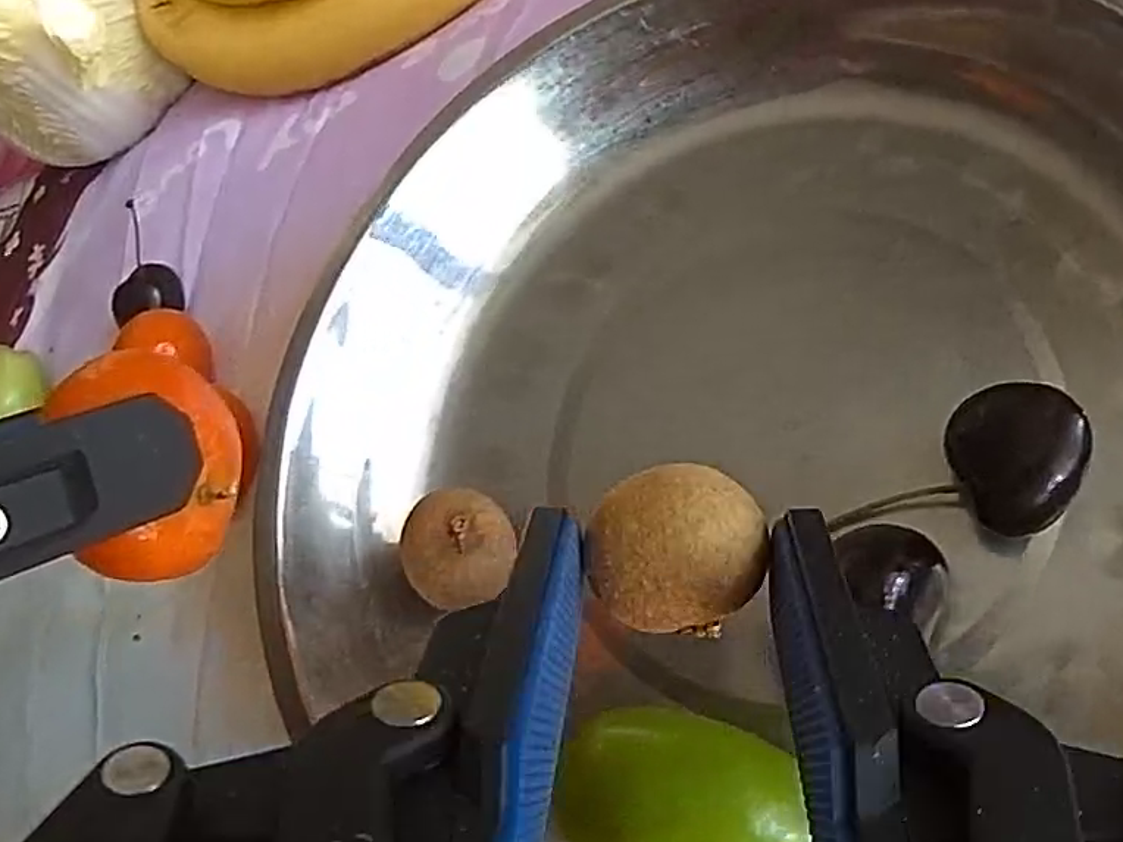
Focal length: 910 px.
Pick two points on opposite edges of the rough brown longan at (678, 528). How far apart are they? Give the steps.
Actual span ≈ 2.4 cm
Edge pixels: (678, 463), (678, 635)
Apparent span = 635 − 463 = 172 px
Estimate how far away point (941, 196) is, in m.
0.198
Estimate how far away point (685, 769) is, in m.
0.136
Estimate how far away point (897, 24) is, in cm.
20.3
